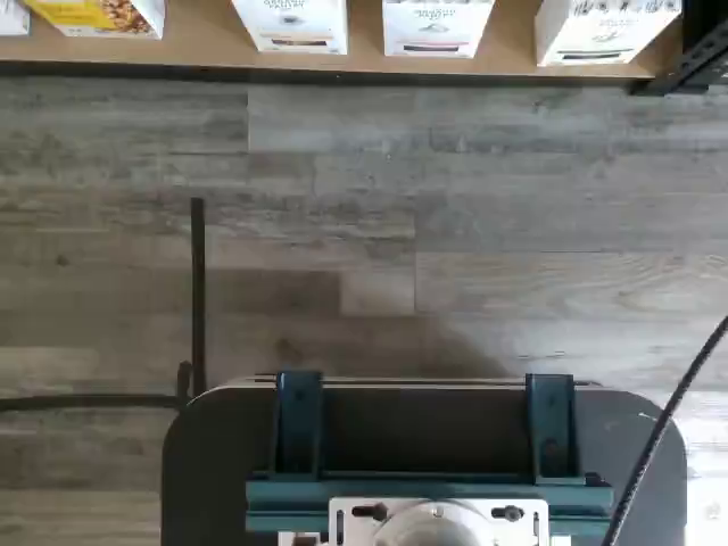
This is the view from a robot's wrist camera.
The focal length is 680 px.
Looking at this photo, what's the depth of pixel column 218, row 181 in centimetres? Answer in a sentence.

Pixel column 218, row 181 appears at a camera distance of 100.3 cm.

distance camera pixel column 22, row 399
(in centimetres) Answer in a sentence.

The scene depth at pixel column 22, row 399 is 101.1 cm.

what is distance of the wood floor at pixel column 455, row 229 to the camera
(in centimetres) Answer in a sentence.

The distance between the lens and the wood floor at pixel column 455, row 229 is 99.2 cm.

Along the viewing direction, how far away is pixel column 396, row 142 in centimetres? Answer in a sentence.

Relative to the camera, pixel column 396, row 142 sits at a depth of 99.7 cm.

Compute the norm of the vector from pixel column 200, row 284 to the wood floor at pixel column 455, row 229. (in centimetres) Answer in a sentence.

Measured in 3D, the distance from pixel column 200, row 284 to the wood floor at pixel column 455, row 229 is 38.1 cm.

